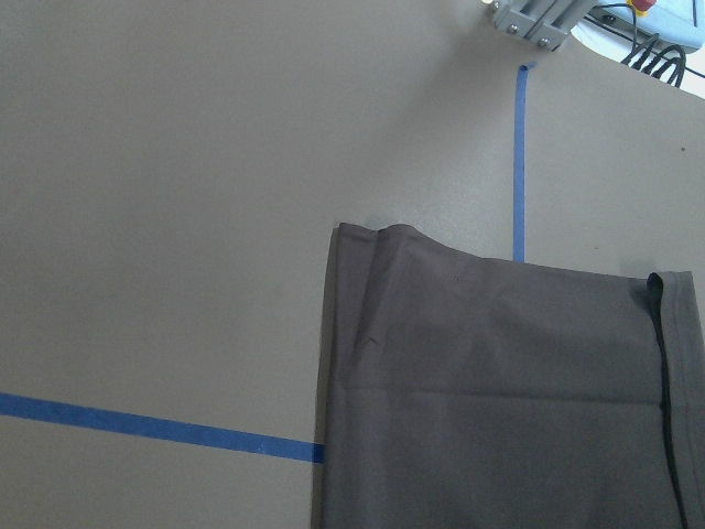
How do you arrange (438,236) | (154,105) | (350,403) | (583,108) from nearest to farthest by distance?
(350,403)
(154,105)
(438,236)
(583,108)

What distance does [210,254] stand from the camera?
0.311 m

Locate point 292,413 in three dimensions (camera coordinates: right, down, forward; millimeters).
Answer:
(-35, 84, 295)

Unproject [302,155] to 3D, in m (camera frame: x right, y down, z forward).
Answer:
(-0.035, -0.077, 0.355)

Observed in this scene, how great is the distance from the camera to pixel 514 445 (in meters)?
0.332

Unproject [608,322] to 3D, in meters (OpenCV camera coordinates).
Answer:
(0.195, 0.042, 0.391)

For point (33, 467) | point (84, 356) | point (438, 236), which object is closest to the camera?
point (33, 467)

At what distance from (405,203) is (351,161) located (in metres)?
0.049

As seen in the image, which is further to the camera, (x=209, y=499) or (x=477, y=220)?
(x=477, y=220)

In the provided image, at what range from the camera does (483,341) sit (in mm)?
350

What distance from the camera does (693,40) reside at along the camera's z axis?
0.698m

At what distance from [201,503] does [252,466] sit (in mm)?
31

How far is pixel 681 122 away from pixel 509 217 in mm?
255

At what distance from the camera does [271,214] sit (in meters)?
0.333

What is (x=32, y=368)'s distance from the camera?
261mm

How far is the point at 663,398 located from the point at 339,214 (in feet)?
0.914

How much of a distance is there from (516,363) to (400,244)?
11.4cm

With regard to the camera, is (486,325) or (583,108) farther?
(583,108)

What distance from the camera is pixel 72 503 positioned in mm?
248

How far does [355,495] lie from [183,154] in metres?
0.231

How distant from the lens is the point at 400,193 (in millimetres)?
371

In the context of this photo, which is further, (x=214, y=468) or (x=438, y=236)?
(x=438, y=236)

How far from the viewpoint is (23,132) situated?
0.981ft
